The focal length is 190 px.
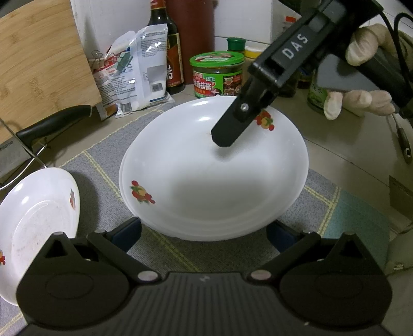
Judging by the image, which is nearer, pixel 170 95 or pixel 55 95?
pixel 55 95

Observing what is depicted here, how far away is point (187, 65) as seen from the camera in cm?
36.1

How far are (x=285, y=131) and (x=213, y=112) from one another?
8.6cm

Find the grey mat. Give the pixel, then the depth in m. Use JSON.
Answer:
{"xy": [180, 250], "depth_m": 0.159}

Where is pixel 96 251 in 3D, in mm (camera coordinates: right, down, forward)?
(-49, 36, 73)

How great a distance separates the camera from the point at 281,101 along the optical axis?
0.348m

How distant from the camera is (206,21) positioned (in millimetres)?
322

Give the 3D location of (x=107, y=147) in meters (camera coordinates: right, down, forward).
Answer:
(-0.144, -0.037, 0.261)

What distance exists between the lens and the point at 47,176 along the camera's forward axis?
190 mm

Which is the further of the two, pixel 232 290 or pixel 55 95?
pixel 55 95

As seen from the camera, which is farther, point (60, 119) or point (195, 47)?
point (195, 47)

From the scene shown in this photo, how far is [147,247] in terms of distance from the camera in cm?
16.1

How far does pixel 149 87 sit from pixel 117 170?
0.168 metres

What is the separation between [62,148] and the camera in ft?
0.904

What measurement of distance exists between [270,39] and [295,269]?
0.409m

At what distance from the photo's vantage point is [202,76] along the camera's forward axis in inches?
12.12

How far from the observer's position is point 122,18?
0.286 metres
